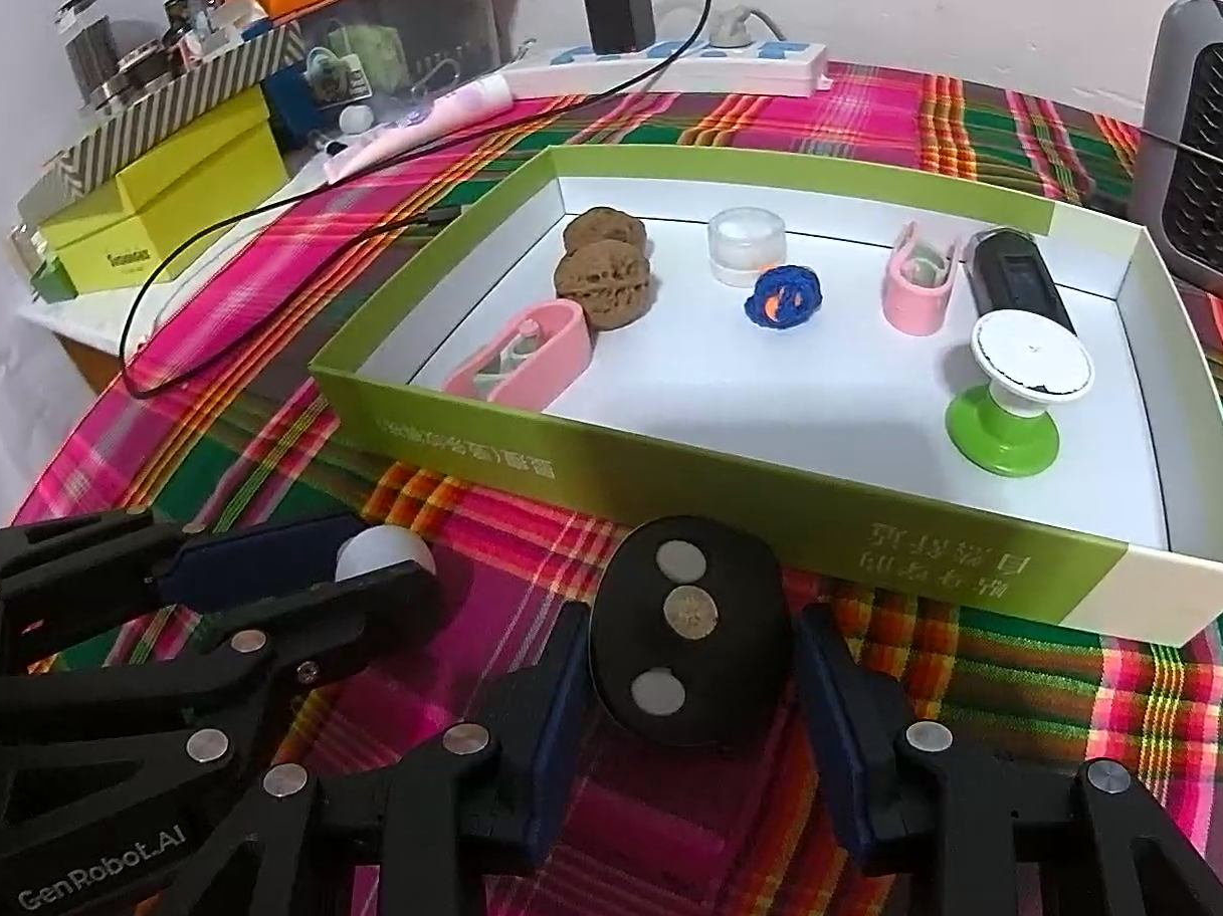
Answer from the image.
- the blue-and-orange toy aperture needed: 2.2cm
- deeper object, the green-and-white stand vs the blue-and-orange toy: the blue-and-orange toy
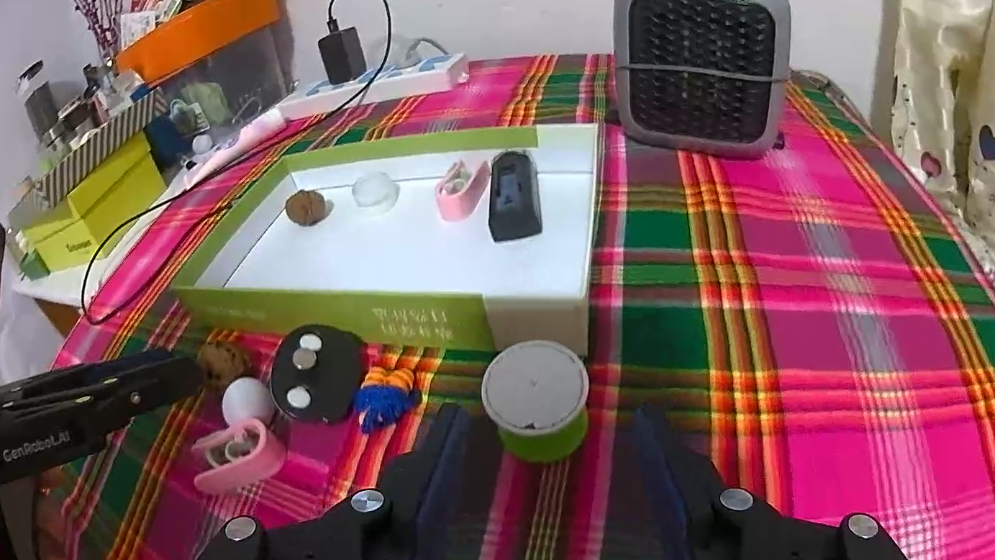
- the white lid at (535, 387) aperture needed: 3.4cm
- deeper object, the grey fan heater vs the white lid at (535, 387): the grey fan heater
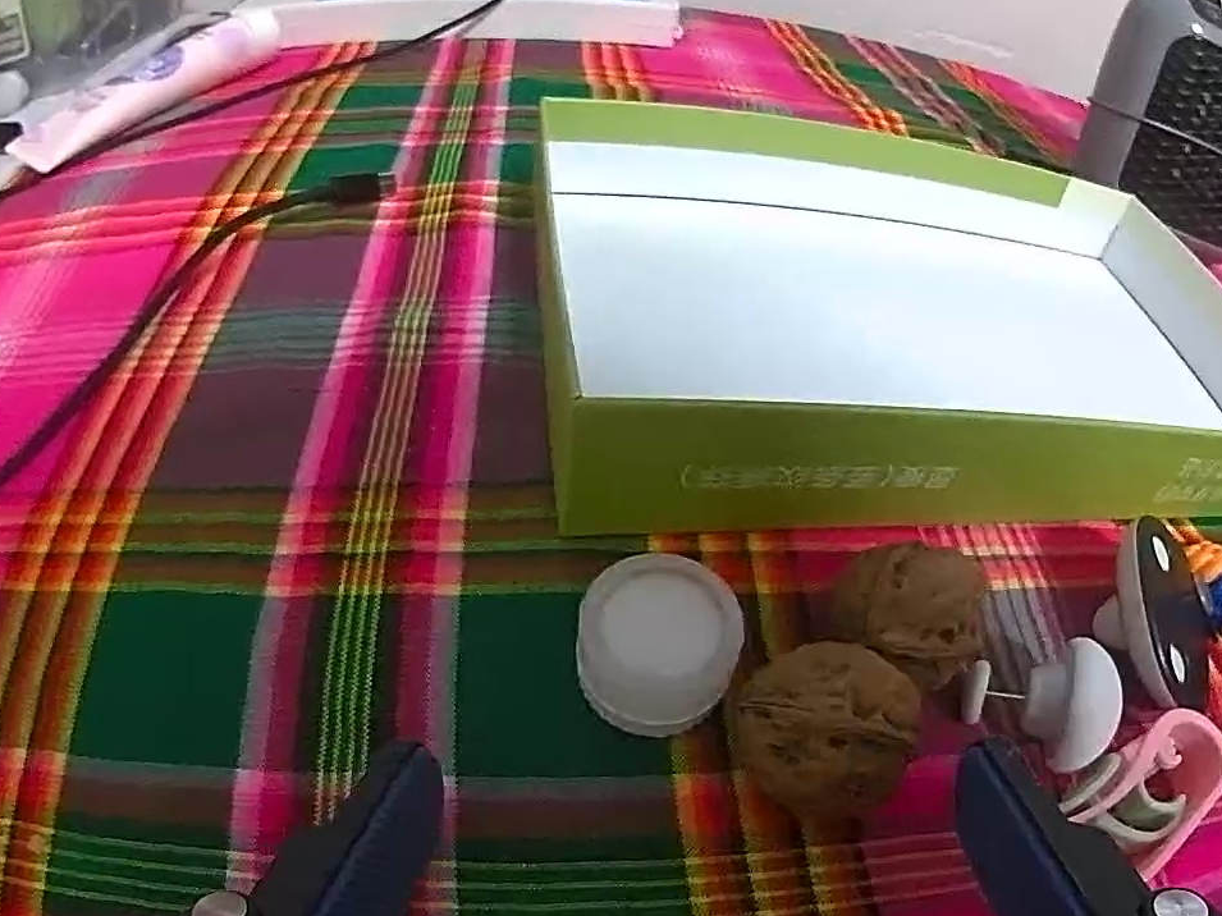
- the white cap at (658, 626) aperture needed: 2.7cm
